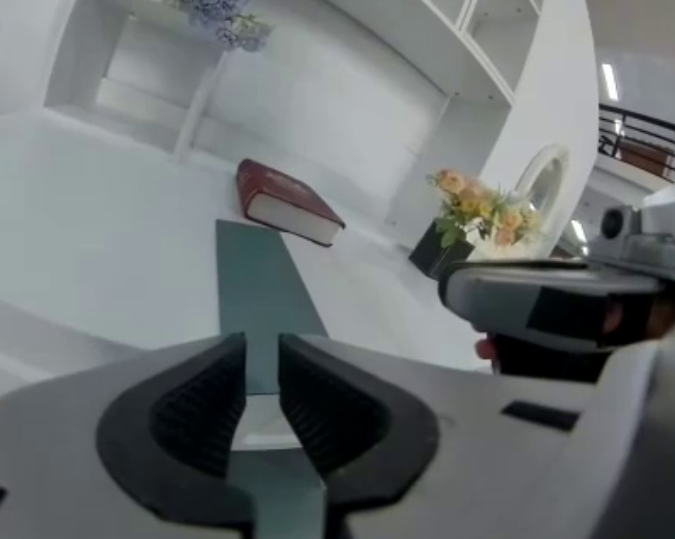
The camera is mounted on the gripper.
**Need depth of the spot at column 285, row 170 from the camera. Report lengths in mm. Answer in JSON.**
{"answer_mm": 673}

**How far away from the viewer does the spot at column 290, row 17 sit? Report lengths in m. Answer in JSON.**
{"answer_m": 0.444}

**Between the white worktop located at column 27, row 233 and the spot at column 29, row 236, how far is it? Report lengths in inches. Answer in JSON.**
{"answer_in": 0.2}

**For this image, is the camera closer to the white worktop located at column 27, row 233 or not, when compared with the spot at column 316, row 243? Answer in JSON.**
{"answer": true}

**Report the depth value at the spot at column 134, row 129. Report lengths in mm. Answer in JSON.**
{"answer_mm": 341}

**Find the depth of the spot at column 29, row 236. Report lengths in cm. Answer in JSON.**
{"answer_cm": 9.7}

